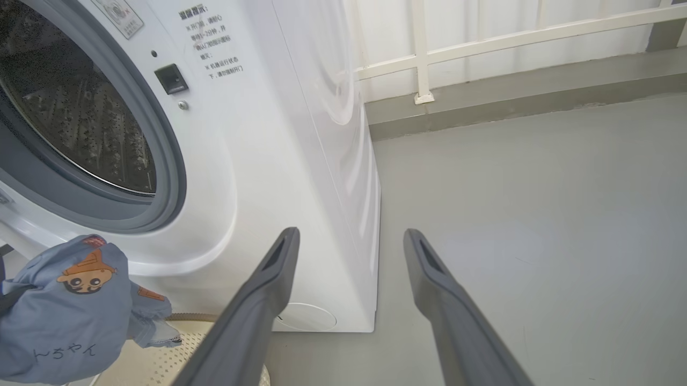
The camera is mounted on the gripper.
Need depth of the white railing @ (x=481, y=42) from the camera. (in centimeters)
around 83.5 cm

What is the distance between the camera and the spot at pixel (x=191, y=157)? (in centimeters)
around 27.0 cm

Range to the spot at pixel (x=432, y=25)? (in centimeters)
around 85.0 cm

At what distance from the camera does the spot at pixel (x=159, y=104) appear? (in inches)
around 9.4 in

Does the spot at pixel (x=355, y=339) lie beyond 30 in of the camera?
no

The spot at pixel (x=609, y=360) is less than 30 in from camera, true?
yes

